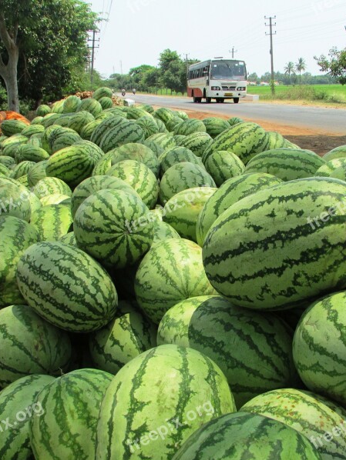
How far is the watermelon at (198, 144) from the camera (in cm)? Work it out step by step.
Opposite edges: (181, 141), (202, 155)
Physical size: about 27.0 cm
Apparent size = sqrt((202 - 181)^2 + (155 - 141)^2) = 25 px
Focal length: about 430 px
Depth = focal length * physical size / apparent size = 430 * 27.0 / 25 = 464.4 cm
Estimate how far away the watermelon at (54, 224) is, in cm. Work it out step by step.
Opposite edges: (31, 221), (72, 221)
Physical size: about 29.4 cm
Apparent size = 72 - 31 = 41 px
Depth = focal length * physical size / apparent size = 430 * 29.4 / 41 = 308.3 cm
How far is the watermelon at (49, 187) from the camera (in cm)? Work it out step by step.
Opposite edges: (32, 190), (69, 187)
Physical size: about 34.2 cm
Apparent size = sqrt((69 - 32)^2 + (190 - 187)^2) = 37 px
Depth = focal length * physical size / apparent size = 430 * 34.2 / 37 = 397.5 cm
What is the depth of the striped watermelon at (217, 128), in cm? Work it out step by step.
Opposite edges: (206, 132), (226, 119)
Physical size: about 30.5 cm
Apparent size = sqrt((226 - 206)^2 + (132 - 119)^2) = 24 px
Depth = focal length * physical size / apparent size = 430 * 30.5 / 24 = 546.5 cm
